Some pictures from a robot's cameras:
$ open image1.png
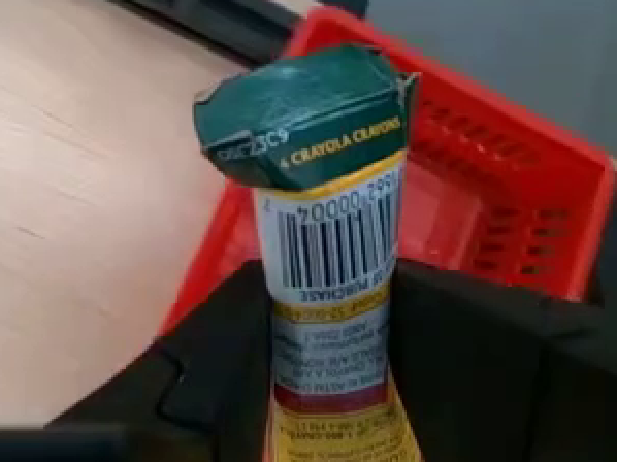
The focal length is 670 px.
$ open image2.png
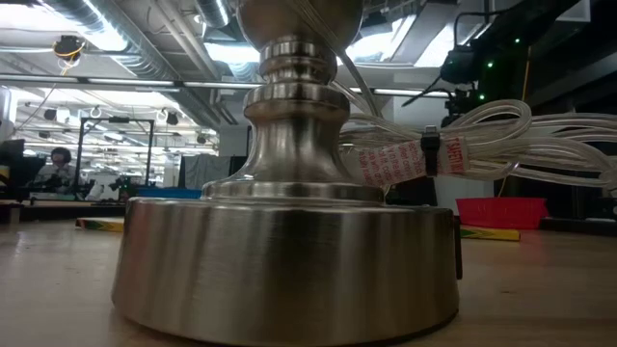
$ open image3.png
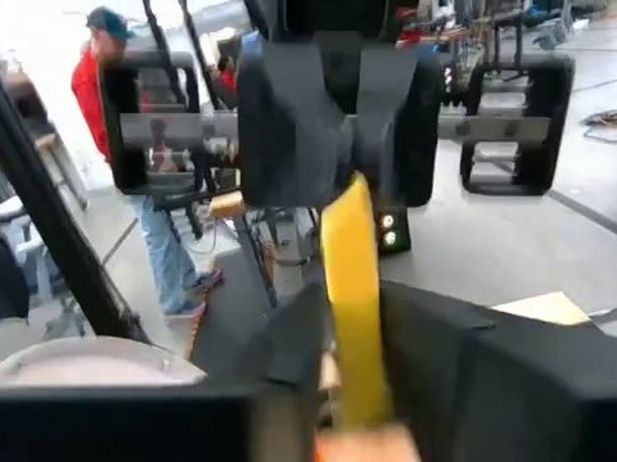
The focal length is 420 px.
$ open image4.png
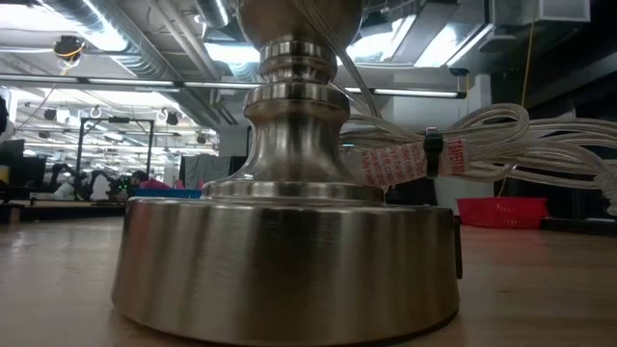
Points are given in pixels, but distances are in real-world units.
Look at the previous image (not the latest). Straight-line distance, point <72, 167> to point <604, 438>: 557.1 cm.
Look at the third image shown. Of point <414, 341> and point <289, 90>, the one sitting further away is point <289, 90>.
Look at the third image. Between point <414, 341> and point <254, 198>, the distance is 9.5 cm.
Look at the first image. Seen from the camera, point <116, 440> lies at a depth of 4.0 cm.
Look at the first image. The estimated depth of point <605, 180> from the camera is 21.2 cm.
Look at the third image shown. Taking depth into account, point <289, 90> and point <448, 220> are 298.7 cm apart.
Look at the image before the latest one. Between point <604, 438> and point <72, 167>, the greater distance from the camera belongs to point <72, 167>.
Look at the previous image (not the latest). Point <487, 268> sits 234.9 cm from the camera.
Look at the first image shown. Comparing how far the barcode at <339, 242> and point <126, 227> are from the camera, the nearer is the barcode at <339, 242>.
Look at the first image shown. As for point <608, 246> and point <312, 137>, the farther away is point <608, 246>.
